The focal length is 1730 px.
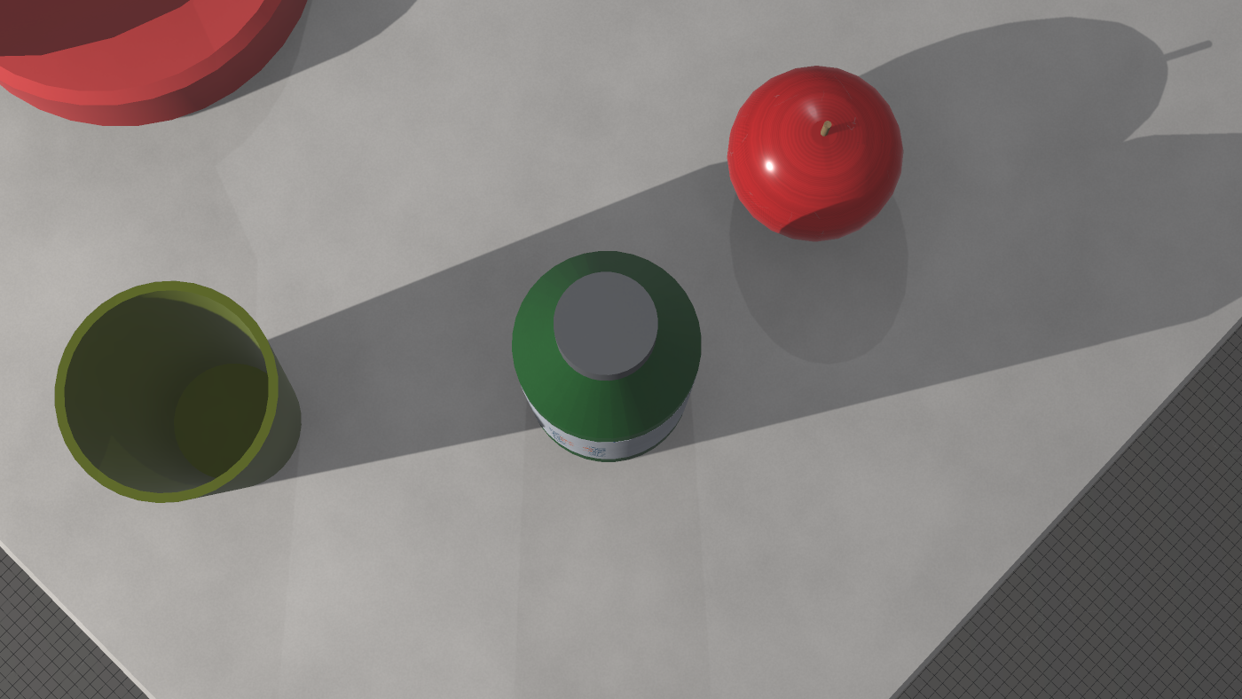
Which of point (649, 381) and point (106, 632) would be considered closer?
point (649, 381)

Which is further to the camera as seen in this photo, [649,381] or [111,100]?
[111,100]

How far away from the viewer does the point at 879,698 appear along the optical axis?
610mm

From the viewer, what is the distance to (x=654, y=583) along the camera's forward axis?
2.019 ft

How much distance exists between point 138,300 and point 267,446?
60mm

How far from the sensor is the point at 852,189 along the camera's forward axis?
23.01 inches

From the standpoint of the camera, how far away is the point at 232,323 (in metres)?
0.556

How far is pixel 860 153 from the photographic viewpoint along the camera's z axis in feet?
1.911

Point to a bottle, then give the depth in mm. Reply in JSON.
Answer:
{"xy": [607, 354], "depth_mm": 494}

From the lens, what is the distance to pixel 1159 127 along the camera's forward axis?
0.640 metres

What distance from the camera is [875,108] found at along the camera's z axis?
589mm

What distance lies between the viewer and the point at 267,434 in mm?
527

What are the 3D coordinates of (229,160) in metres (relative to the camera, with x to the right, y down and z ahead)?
(-0.144, -0.070, 0.638)

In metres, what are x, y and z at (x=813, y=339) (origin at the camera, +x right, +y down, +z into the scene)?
(0.070, -0.004, 0.628)

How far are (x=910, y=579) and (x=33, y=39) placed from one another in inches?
13.71

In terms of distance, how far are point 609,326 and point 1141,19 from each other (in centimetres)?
27.5

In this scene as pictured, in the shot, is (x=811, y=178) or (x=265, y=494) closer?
(x=811, y=178)
